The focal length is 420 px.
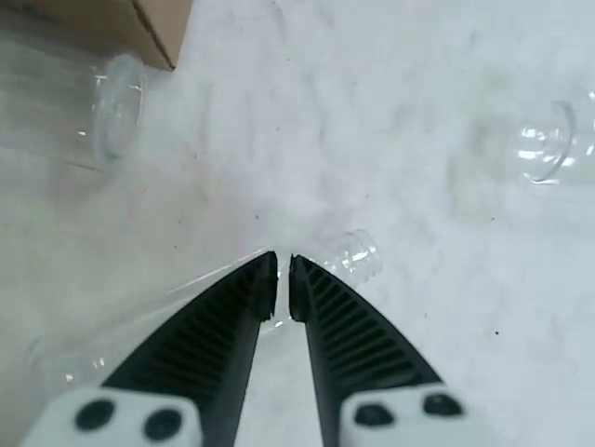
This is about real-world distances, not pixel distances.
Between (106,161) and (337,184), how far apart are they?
87mm

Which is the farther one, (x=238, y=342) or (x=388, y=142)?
(x=388, y=142)

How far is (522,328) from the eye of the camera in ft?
0.559

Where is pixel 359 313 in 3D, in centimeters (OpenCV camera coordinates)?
(1.4, 2.4, 11.0)

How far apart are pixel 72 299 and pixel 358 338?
0.113 m

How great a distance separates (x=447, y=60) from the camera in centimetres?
17.0

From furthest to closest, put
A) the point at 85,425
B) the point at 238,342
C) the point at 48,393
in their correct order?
the point at 48,393, the point at 238,342, the point at 85,425

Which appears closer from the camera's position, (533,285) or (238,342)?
(238,342)

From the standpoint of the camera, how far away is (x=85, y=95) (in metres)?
0.152

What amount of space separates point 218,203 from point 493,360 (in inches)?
4.96

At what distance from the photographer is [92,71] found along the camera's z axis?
5.99 inches

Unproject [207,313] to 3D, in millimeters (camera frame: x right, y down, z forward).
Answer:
(-25, 23, 108)

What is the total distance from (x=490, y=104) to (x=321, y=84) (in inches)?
2.74

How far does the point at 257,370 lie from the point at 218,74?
0.114 metres

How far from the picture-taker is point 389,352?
0.314 feet

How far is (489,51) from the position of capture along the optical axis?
17.1 cm

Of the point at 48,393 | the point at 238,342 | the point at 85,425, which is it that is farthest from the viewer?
the point at 48,393

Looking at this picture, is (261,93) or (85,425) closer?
(85,425)

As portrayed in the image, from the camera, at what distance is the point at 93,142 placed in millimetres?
154

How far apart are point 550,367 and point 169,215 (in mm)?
164

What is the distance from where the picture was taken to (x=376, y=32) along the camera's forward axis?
0.546ft

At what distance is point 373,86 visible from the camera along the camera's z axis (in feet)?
0.546

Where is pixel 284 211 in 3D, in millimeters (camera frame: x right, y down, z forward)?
(-9, -5, 163)
